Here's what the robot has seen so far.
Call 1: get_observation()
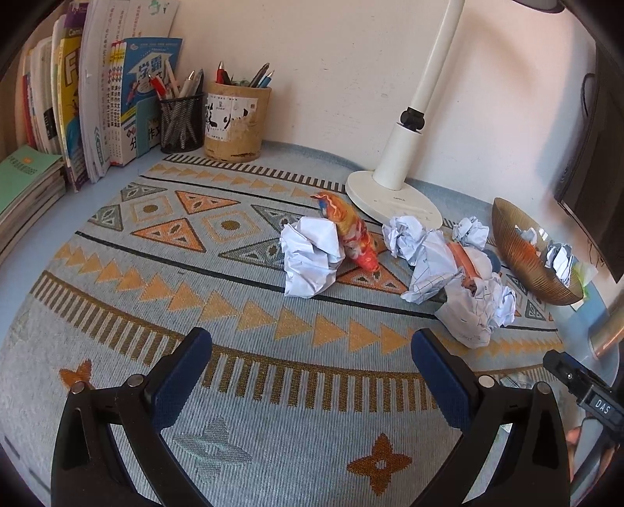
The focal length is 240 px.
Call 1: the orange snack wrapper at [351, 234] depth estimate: 183 mm
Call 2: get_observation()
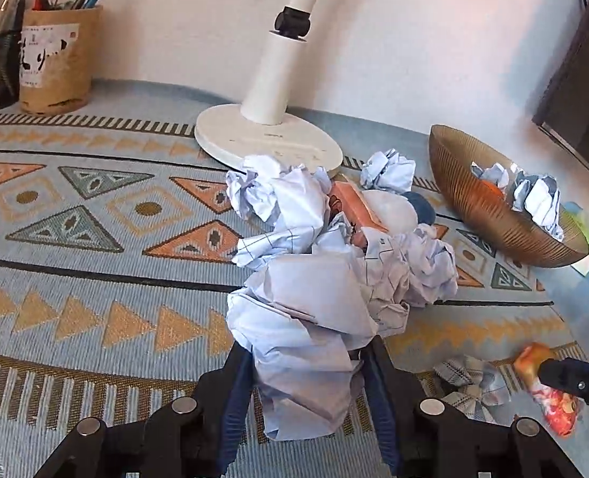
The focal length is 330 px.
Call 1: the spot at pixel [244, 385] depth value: 126 mm
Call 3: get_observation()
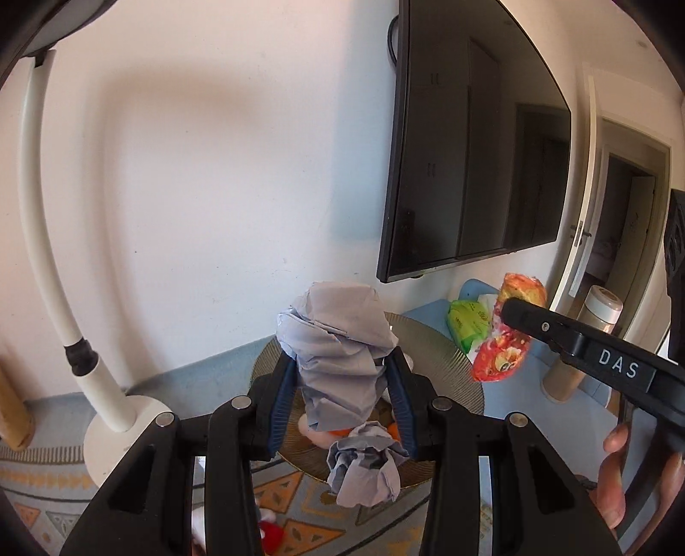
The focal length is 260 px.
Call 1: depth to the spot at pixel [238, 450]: 96 mm
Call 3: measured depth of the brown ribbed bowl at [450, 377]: 316 mm
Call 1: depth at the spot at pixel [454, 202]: 409 mm
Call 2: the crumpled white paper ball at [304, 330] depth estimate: 96 mm
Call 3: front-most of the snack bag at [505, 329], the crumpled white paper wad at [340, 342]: The crumpled white paper wad
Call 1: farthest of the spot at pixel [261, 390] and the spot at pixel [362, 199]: The spot at pixel [362, 199]
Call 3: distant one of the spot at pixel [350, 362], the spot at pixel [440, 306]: The spot at pixel [440, 306]
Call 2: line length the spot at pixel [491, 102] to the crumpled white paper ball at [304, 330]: 525 mm
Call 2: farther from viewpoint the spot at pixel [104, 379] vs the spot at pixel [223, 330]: The spot at pixel [223, 330]
